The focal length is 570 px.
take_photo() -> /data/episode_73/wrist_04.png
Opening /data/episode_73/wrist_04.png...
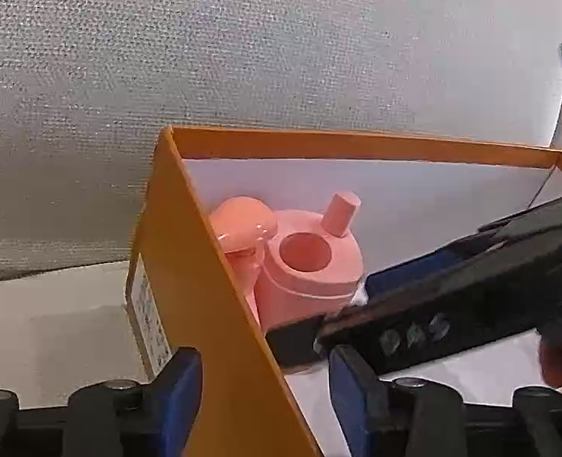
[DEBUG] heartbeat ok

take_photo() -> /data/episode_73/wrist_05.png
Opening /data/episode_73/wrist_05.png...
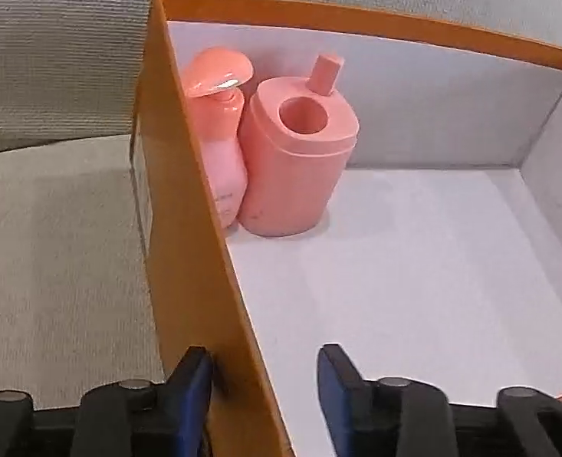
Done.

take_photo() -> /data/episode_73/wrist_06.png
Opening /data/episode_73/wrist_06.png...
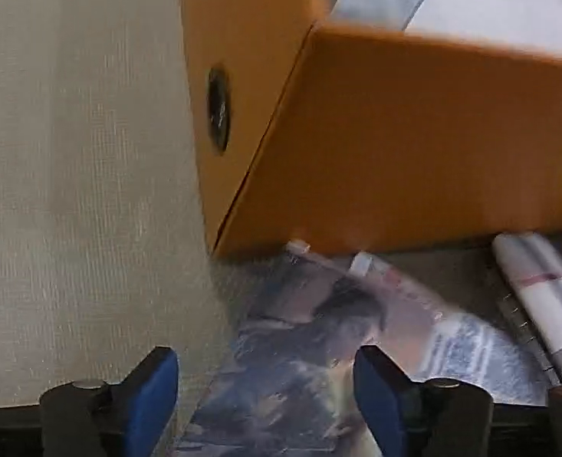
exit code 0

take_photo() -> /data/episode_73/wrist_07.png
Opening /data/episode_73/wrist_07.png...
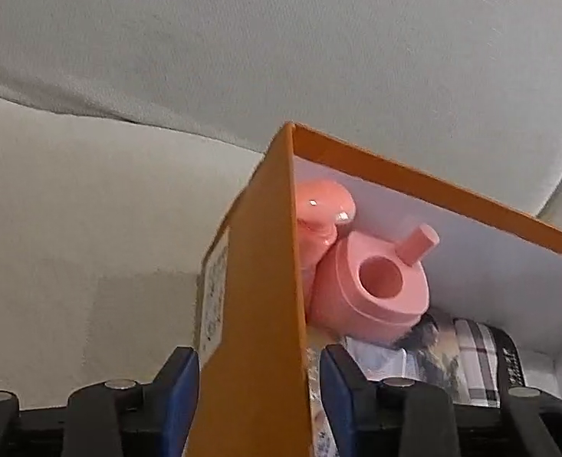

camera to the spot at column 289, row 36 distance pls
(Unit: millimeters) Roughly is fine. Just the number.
400

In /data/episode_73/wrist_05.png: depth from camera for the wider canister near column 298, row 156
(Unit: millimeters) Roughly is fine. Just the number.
265

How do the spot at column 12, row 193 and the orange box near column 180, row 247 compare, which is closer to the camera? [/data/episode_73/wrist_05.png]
orange box near column 180, row 247

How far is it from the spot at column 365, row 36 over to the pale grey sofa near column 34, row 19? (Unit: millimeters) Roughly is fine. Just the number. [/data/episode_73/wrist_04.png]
193

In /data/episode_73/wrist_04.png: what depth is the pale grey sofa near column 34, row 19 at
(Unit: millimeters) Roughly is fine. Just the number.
247

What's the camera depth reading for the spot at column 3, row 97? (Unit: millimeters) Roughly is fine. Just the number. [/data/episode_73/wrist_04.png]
258

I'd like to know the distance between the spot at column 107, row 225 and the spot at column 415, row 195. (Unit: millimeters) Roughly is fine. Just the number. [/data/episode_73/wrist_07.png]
176

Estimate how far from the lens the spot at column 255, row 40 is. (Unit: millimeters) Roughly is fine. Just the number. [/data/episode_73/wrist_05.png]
263

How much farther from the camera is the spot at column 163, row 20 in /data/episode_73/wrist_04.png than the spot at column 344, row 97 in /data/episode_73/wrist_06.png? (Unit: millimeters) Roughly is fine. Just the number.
147

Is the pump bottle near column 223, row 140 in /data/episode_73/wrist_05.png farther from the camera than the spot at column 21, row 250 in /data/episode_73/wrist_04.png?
No.

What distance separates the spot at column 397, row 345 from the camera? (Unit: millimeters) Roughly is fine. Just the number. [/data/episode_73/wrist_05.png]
287

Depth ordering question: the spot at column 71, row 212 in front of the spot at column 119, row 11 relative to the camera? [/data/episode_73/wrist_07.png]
Yes.

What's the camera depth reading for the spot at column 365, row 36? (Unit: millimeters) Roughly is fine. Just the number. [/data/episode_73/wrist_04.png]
331

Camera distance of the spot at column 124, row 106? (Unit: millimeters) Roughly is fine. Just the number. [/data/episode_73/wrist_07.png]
405

